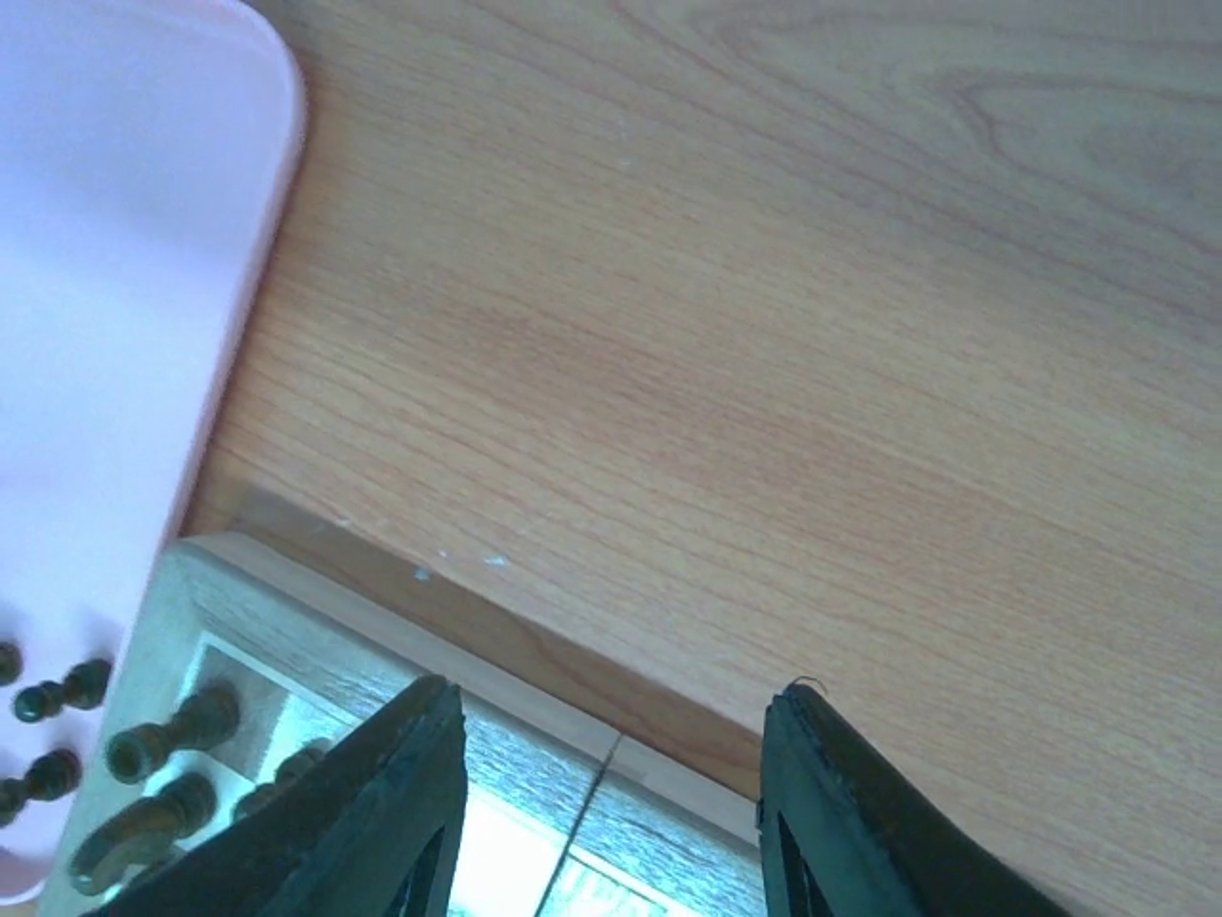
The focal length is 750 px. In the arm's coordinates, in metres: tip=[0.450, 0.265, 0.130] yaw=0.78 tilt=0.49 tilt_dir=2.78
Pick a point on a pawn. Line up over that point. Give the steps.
Pawn: pixel (83, 688)
Spot straight below the gripper: (712, 575)
Offset right in the picture ≈ -0.201 m
Offset up in the picture ≈ -0.043 m
Picture right, in the arm's axes = (cos(yaw), sin(yaw)) = (cos(0.78), sin(0.78)) = (0.711, 0.703)
Picture up, in the arm's axes = (-sin(yaw), cos(yaw)) = (-0.703, 0.711)
Move = offset right × picture right + offset up × picture up = -0.201 × (0.711, 0.703) + (-0.043) × (-0.703, 0.711) = (-0.113, -0.172) m
Target = tip + move = (0.450, 0.265) + (-0.113, -0.172) = (0.337, 0.093) m
Length of the move = √((-0.113)² + (-0.172)²) = 0.206 m
Already lined up (within 0.02 m)? 0.206 ≥ 0.02, so no
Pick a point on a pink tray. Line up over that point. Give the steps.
Pink tray: pixel (155, 113)
Spot straight below the gripper: (712, 575)
Offset right in the picture ≈ -0.180 m
Offset up in the picture ≈ 0.143 m
Picture right, in the arm's axes = (cos(yaw), sin(yaw)) = (cos(0.78), sin(0.78)) = (0.711, 0.703)
Picture up, in the arm's axes = (-sin(yaw), cos(yaw)) = (-0.703, 0.711)
Move = offset right × picture right + offset up × picture up = -0.180 × (0.711, 0.703) + 0.143 × (-0.703, 0.711) = (-0.229, -0.025) m
Target = tip + move = (0.450, 0.265) + (-0.229, -0.025) = (0.221, 0.240) m
Length of the move = √((-0.229)² + (-0.025)²) = 0.230 m
Already lined up (within 0.02 m)? 0.230 ≥ 0.02, so no
